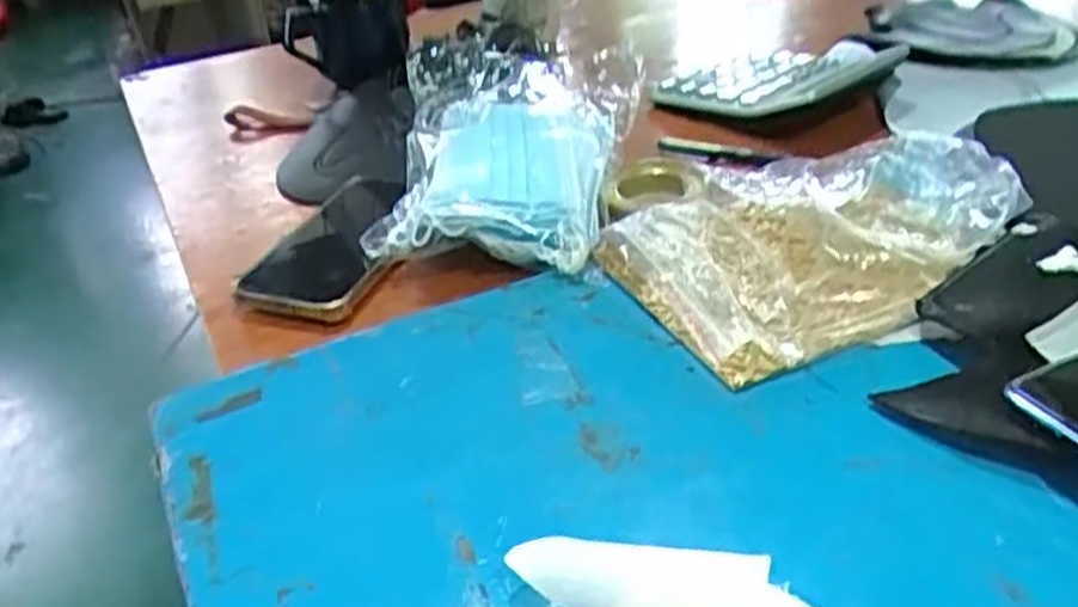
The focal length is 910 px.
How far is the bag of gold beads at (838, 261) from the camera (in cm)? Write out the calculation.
Endpoints: (642, 306), (1015, 170)
Actual span ~ 22.8 cm
Apparent span = sqrt((1015 - 642)**2 + (306 - 170)**2) = 397 px
Depth = focal length * actual span / apparent span = 910 * 22.8 / 397 = 52.3 cm
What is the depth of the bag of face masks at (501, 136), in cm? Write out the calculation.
Endpoints: (369, 258), (629, 45)
Actual span ~ 24.4 cm
Apparent span = sqrt((629 - 369)**2 + (258 - 45)**2) = 336 px
Depth = focal length * actual span / apparent span = 910 * 24.4 / 336 = 66.1 cm
